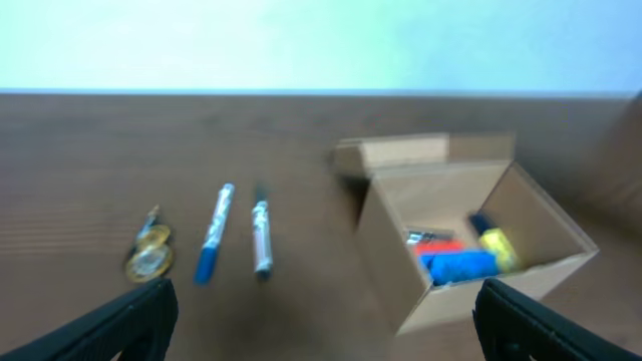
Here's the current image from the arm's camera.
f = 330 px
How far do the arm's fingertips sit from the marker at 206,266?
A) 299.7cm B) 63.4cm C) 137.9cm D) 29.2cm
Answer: D)
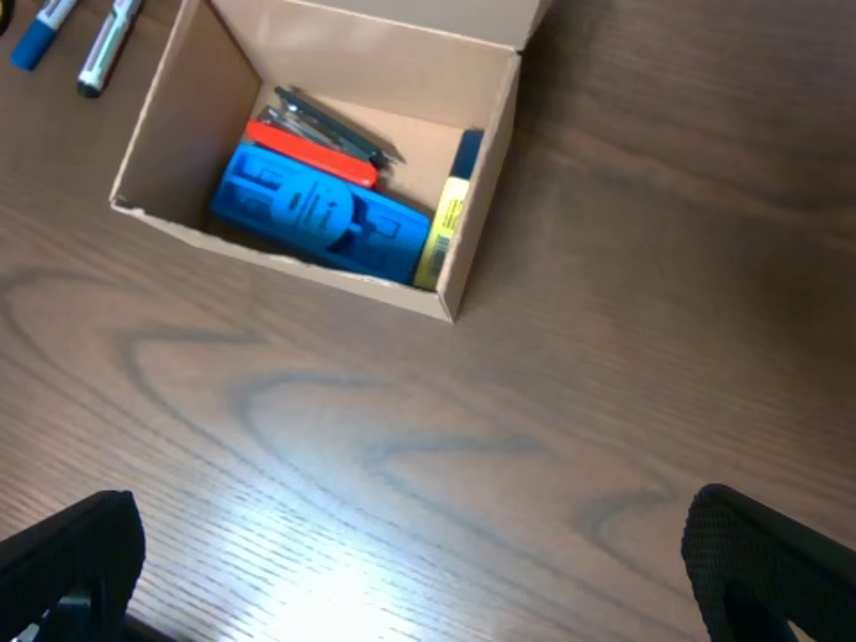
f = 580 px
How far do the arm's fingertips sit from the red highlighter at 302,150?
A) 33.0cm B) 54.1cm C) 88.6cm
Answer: A)
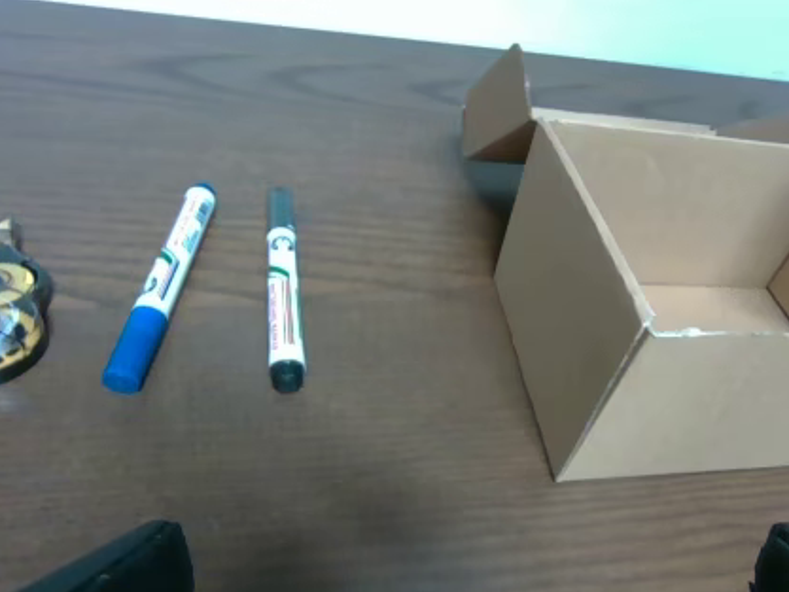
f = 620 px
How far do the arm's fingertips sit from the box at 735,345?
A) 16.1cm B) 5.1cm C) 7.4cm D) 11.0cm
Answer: A)
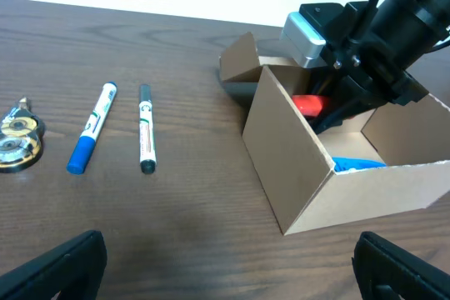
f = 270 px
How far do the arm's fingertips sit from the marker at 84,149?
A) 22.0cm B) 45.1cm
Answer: A)
